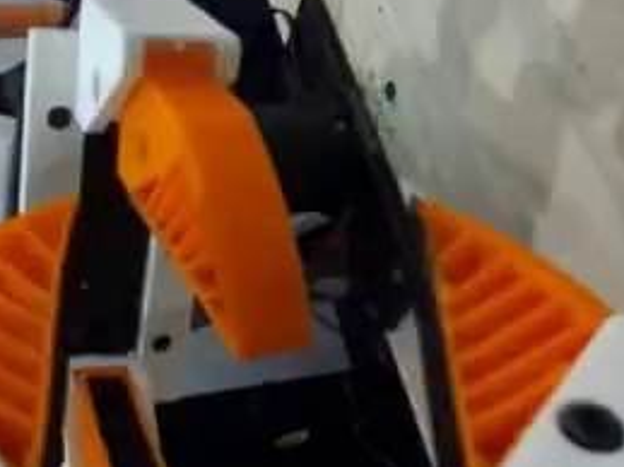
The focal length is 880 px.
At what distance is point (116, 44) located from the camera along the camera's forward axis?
8.91 inches

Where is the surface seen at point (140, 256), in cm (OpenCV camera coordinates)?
(-6.1, 0.8, 30.8)

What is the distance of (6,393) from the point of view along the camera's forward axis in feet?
0.396

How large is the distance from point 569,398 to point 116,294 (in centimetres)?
21.4

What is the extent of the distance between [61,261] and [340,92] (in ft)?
1.161

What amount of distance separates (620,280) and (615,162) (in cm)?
4.1

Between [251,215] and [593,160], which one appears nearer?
[251,215]

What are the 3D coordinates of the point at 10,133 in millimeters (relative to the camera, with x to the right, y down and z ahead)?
(-107, -36, 304)

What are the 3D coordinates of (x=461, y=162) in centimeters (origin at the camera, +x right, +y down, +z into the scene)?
(6.6, -3.2, 40.1)

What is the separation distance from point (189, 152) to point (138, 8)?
0.071 m

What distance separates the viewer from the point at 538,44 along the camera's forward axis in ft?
1.124

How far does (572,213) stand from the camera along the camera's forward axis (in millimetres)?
337

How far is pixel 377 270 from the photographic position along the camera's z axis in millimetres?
473

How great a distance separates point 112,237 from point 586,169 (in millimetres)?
170

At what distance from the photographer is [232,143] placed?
0.663 feet

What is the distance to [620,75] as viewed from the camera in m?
0.304

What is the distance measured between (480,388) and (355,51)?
1.242 feet

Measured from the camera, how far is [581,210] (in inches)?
13.01

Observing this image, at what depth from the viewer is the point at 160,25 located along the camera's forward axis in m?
0.232
